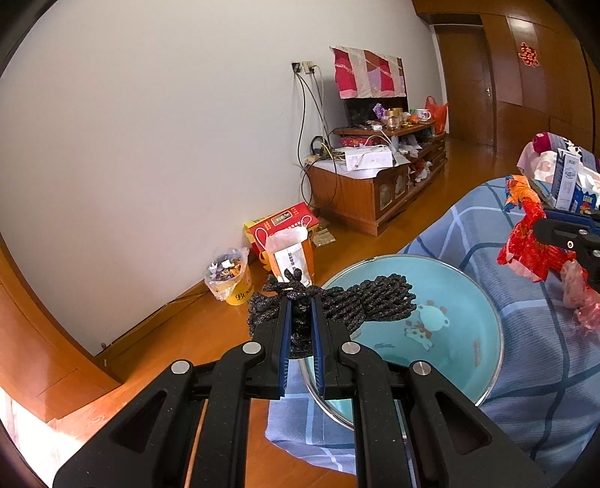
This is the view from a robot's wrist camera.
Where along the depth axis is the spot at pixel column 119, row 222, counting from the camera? Close to 83.1 cm.
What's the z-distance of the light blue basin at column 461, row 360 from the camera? I'd estimate 22.1 cm.
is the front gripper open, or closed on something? Closed on something
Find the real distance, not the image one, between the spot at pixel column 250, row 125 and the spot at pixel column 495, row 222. ~119.2 cm
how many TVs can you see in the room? Just one
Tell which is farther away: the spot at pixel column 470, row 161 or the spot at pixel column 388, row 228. That would be the spot at pixel column 470, row 161.
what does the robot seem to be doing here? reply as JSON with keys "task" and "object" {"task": "holding a bundle over a basin, either picking it up or putting it in", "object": "black braided rope-like bundle"}
